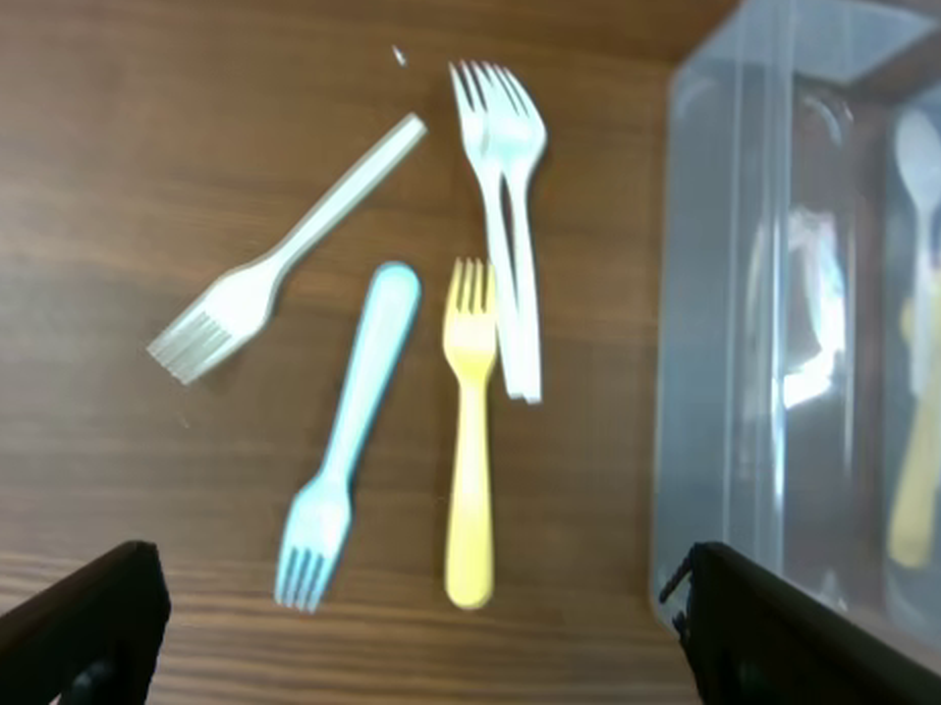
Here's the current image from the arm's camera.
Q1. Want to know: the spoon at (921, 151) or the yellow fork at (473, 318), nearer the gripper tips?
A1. The yellow fork

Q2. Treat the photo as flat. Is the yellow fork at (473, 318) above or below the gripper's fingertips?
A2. Above

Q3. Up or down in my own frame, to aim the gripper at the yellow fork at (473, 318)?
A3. Down

